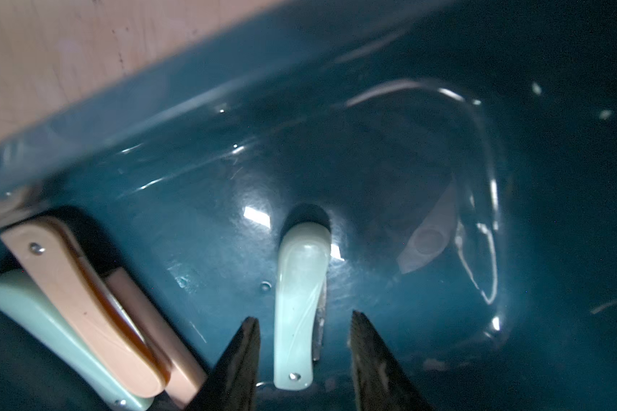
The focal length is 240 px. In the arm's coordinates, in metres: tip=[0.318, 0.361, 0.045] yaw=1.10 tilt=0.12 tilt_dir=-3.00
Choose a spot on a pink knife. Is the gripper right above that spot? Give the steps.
Pink knife: at (89, 312)
Going straight down, the gripper lands at: (310, 306)
Error right in the image ≈ -0.097 m
Error up in the image ≈ -0.002 m
Image right, in the arm's axes = (cos(yaw), sin(yaw)) = (cos(1.10), sin(1.10)) = (0.454, 0.891)
Image up, in the arm's axes = (-sin(yaw), cos(yaw)) = (-0.891, 0.454)
Move = error right × image right + error up × image up = -0.097 × (0.454, 0.891) + (-0.002) × (-0.891, 0.454) = (-0.042, -0.087) m
New position = tip + move = (0.318, 0.361) + (-0.042, -0.087) = (0.276, 0.274) m
Length of the move = √((-0.042)² + (-0.087)²) = 0.097 m
Lined up (within 0.02 m)? 0.097 ≥ 0.02, so no
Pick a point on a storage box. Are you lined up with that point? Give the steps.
Storage box: at (228, 106)
Going straight down, the gripper lands at: (310, 306)
Error right in the image ≈ -0.032 m
Error up in the image ≈ 0.078 m
Image right, in the arm's axes = (cos(yaw), sin(yaw)) = (cos(1.10), sin(1.10)) = (0.454, 0.891)
Image up, in the arm's axes = (-sin(yaw), cos(yaw)) = (-0.891, 0.454)
Move = error right × image right + error up × image up = -0.032 × (0.454, 0.891) + 0.078 × (-0.891, 0.454) = (-0.084, 0.007) m
New position = tip + move = (0.318, 0.361) + (-0.084, 0.007) = (0.234, 0.368) m
Length of the move = √((-0.084)² + 0.007²) = 0.084 m
Lined up (within 0.02 m)? 0.084 ≥ 0.02, so no
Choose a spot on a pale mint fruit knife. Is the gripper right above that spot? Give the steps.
Pale mint fruit knife: at (299, 304)
Going straight down, the gripper lands at: (310, 306)
Error right in the image ≈ -0.005 m
Error up in the image ≈ 0.001 m
Image right, in the arm's axes = (cos(yaw), sin(yaw)) = (cos(1.10), sin(1.10)) = (0.454, 0.891)
Image up, in the arm's axes = (-sin(yaw), cos(yaw)) = (-0.891, 0.454)
Move = error right × image right + error up × image up = -0.005 × (0.454, 0.891) + 0.001 × (-0.891, 0.454) = (-0.003, -0.004) m
New position = tip + move = (0.318, 0.361) + (-0.003, -0.004) = (0.315, 0.357) m
Length of the move = √((-0.003)² + (-0.004)²) = 0.005 m
Lined up (within 0.02 m)? 0.005 < 0.02, so yes
